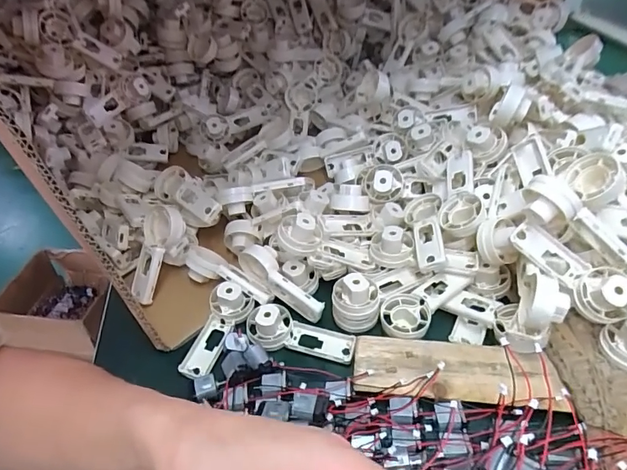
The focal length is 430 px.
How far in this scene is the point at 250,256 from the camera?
0.393 meters

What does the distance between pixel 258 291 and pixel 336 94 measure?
12.92 inches

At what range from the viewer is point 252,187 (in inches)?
16.87

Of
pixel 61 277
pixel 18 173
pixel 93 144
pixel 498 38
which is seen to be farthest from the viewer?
pixel 18 173

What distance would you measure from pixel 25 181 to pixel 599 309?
110.38 inches

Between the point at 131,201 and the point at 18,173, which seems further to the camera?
the point at 18,173

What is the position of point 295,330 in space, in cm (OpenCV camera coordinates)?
(-1.6, 8.3, 37.3)

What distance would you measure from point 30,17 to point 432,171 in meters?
0.473

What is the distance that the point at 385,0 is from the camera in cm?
62.9

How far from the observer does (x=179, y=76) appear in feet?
2.026

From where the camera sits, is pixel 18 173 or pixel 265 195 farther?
pixel 18 173

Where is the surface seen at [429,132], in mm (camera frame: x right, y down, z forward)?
(125, -111, 472)

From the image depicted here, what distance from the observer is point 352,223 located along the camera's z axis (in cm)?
42.6

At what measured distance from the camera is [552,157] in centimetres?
38.2

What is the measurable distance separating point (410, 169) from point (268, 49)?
0.977 ft

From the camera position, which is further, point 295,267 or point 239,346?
point 295,267

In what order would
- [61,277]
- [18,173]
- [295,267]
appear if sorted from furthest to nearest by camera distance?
[18,173] > [61,277] > [295,267]

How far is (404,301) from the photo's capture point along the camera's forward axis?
0.369 metres

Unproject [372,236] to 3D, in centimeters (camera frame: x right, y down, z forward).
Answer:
(5.6, 0.2, 41.3)

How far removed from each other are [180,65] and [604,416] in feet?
2.019

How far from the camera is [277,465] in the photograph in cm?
17.3

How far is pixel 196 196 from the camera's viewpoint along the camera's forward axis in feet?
1.408

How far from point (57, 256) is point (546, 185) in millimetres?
1199
